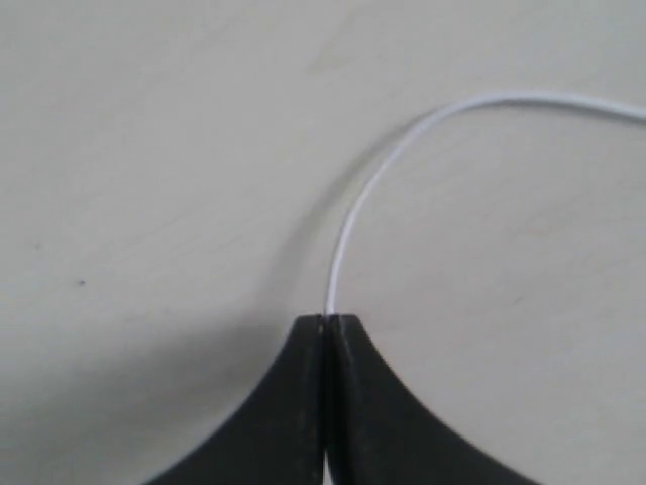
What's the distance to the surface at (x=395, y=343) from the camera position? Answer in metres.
0.13 m
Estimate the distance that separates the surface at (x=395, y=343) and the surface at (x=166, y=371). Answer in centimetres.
6 cm
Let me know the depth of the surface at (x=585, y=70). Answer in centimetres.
11 cm
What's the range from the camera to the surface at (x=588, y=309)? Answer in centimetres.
13 cm
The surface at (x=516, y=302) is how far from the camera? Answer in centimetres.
13 cm
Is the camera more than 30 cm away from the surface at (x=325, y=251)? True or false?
False
